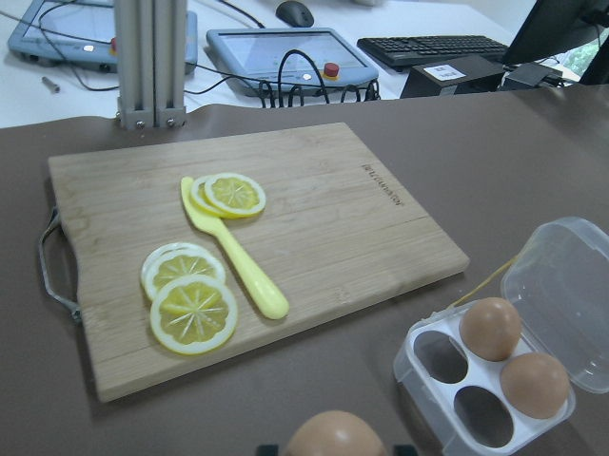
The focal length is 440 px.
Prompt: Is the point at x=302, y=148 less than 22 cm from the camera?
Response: No

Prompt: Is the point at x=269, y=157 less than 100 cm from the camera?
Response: Yes

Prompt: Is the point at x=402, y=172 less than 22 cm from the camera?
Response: No

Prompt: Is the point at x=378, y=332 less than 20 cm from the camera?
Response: No

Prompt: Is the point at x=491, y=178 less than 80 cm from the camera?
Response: Yes

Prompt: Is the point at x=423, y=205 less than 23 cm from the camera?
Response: No

